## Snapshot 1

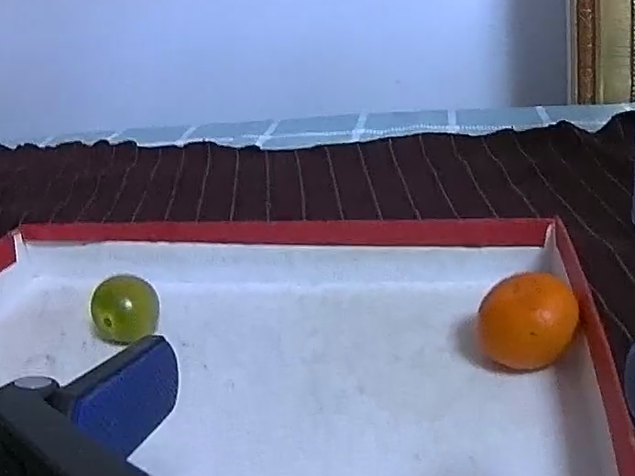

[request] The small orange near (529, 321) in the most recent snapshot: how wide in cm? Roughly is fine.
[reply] 4 cm
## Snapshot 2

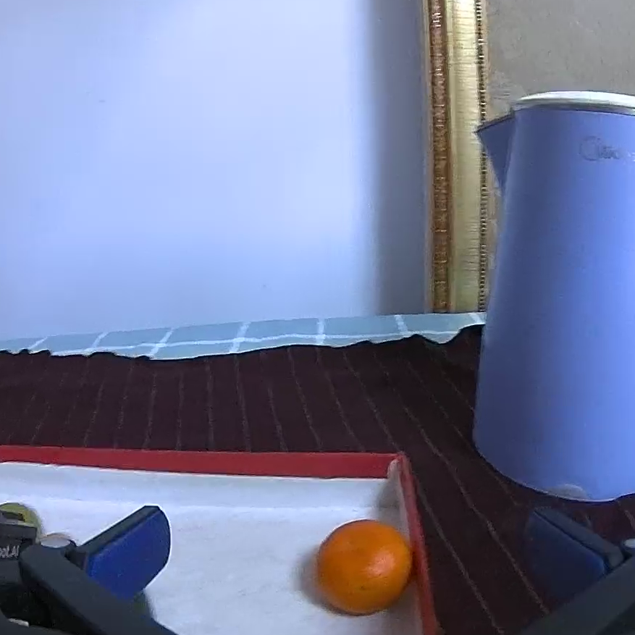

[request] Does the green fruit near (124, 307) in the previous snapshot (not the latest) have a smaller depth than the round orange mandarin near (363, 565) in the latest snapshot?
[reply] no
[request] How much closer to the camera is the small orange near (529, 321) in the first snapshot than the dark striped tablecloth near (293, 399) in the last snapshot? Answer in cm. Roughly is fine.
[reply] 16 cm
